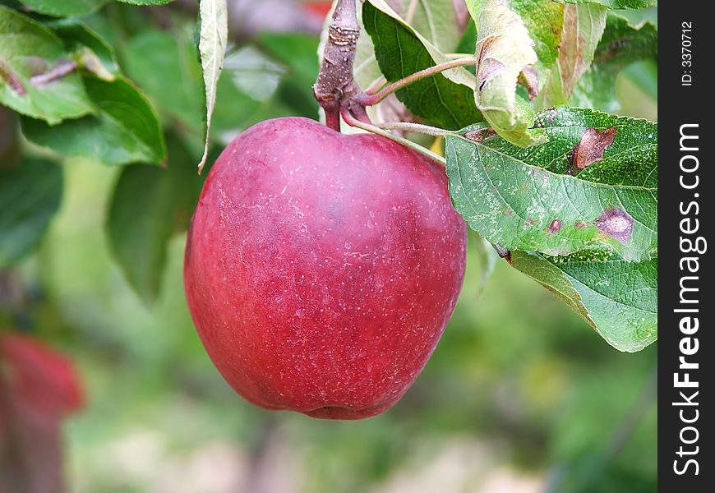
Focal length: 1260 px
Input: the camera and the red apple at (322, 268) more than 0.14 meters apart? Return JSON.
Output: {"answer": true}
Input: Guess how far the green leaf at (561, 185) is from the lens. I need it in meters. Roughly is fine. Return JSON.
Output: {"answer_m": 0.34}
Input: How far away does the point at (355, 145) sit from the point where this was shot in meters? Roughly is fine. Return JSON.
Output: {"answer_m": 0.34}
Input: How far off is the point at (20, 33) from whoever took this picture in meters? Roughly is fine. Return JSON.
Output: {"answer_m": 0.39}
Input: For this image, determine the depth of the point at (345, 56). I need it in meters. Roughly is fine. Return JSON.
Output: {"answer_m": 0.34}
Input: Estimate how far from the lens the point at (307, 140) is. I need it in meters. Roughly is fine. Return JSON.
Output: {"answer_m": 0.34}
